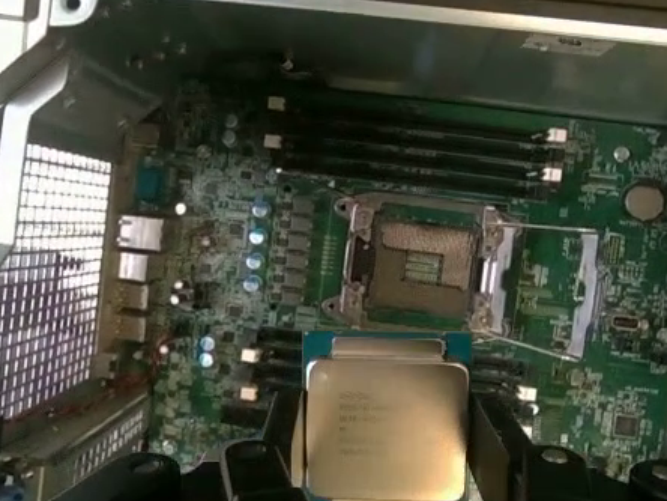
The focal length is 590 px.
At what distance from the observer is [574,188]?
0.324 metres

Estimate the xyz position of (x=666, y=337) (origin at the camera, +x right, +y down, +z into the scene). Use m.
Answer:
(0.182, 0.048, 0.321)

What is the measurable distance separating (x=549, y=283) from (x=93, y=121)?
0.805ft

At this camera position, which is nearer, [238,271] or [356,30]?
[356,30]

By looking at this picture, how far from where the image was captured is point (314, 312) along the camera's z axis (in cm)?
33.5

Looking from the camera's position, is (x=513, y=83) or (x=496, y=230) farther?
(x=496, y=230)

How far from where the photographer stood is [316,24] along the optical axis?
0.235 m

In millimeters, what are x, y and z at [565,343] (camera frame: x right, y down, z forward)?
(129, 52, 326)

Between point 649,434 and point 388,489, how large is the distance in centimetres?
24.5

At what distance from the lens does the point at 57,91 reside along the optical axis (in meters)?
0.203

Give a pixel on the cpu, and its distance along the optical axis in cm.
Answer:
[379,432], 14.6 cm

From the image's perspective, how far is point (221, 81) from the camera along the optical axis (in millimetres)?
335

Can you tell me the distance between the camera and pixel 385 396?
14.6 centimetres

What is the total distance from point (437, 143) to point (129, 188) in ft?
0.563

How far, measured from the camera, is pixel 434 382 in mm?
145

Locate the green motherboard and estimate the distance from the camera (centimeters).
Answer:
[612, 324], 31.6 centimeters

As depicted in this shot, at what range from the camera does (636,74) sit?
0.240 meters

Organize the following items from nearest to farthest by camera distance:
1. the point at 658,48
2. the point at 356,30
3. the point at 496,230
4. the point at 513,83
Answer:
the point at 658,48 → the point at 356,30 → the point at 513,83 → the point at 496,230

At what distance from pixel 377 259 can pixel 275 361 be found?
0.265 ft
